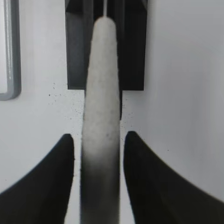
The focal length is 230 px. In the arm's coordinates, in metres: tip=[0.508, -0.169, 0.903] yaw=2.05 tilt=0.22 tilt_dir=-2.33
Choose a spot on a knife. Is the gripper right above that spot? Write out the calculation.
Knife: at (100, 93)
Spot straight below the gripper: (99, 151)
Gap right in the image ≈ 0.001 m
Gap up in the image ≈ 0.033 m
Image right, in the arm's axes = (cos(yaw), sin(yaw)) = (cos(2.05), sin(2.05)) = (-0.461, 0.887)
Image up, in the arm's axes = (-sin(yaw), cos(yaw)) = (-0.887, -0.461)
Move = gap right × image right + gap up × image up = 0.001 × (-0.461, 0.887) + 0.033 × (-0.887, -0.461) = (-0.030, -0.014) m
New position = tip + move = (0.508, -0.169) + (-0.030, -0.014) = (0.478, -0.183) m
Length of the move = √((-0.030)² + (-0.014)²) = 0.033 m
Lined up (within 0.02 m)? 0.033 ≥ 0.02, so no
